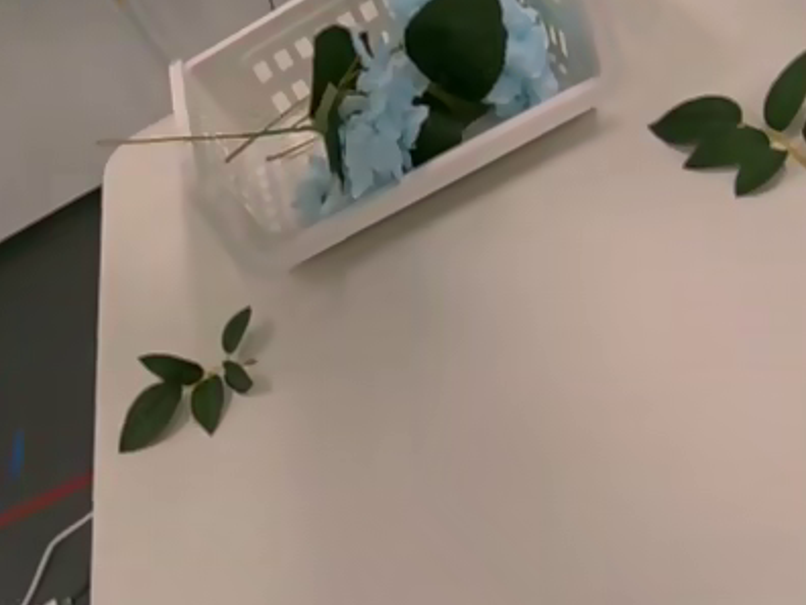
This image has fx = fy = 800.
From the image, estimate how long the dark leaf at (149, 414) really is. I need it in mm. 64
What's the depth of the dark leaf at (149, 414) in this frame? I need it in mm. 684
